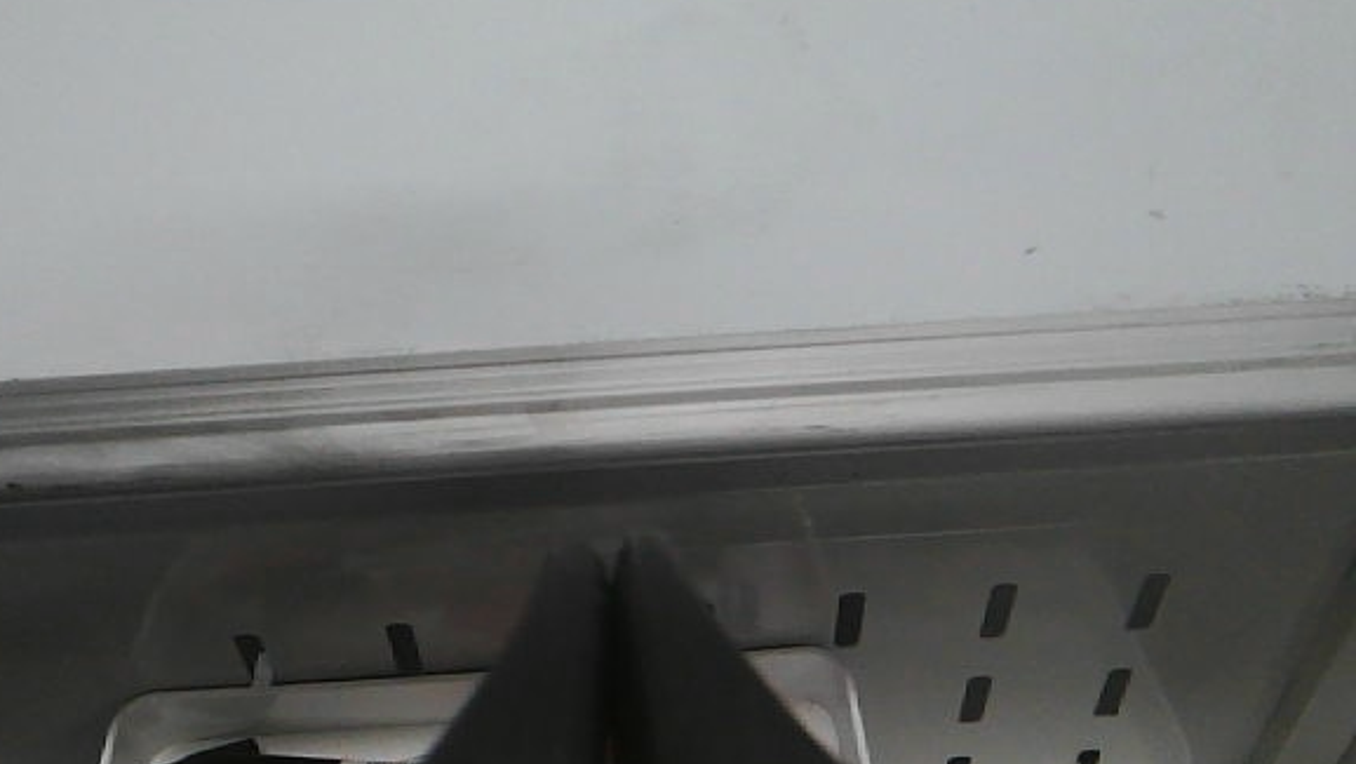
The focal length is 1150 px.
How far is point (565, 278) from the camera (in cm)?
20.1
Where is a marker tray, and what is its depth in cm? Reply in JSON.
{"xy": [160, 741], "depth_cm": 32.5}
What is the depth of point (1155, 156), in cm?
20.0
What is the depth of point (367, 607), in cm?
30.7
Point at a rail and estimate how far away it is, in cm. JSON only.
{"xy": [605, 393], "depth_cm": 19.5}
